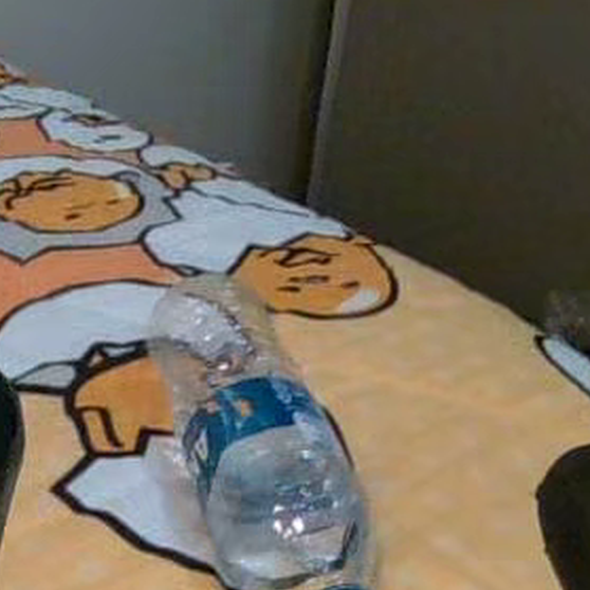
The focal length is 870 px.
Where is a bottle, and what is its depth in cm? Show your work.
Position in the image: (263, 468)
Edge pixels: (197, 494), (344, 448)
Span in the image = √((344 − 197)² + (494 − 448)²) = 154 px
Physical span ≈ 6.1 cm
Distance from the camera = focal length × physical span / span in the image = 870 × 6.1 / 154 = 34.5 cm
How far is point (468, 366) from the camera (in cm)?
47.4
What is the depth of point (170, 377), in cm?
41.6
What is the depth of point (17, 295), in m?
0.50
